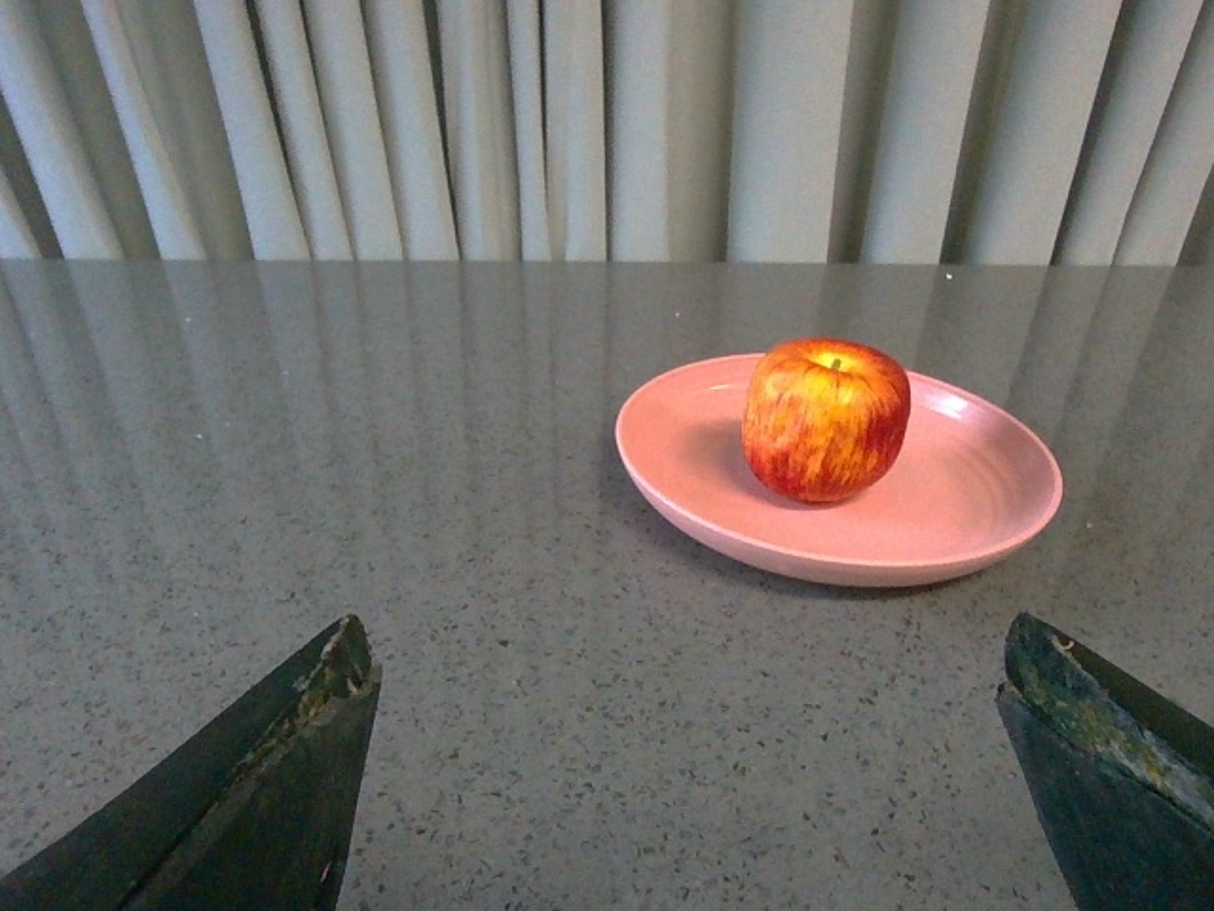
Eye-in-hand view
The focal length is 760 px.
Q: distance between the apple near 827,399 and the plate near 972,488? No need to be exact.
The Euclidean distance from the apple near 827,399 to the plate near 972,488 measures 10 cm.

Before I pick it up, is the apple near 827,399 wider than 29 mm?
Yes

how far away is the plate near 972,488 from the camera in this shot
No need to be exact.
The z-distance from the camera to the plate near 972,488 is 35 cm.

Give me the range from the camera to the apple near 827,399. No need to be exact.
The z-distance from the camera to the apple near 827,399 is 30 cm.

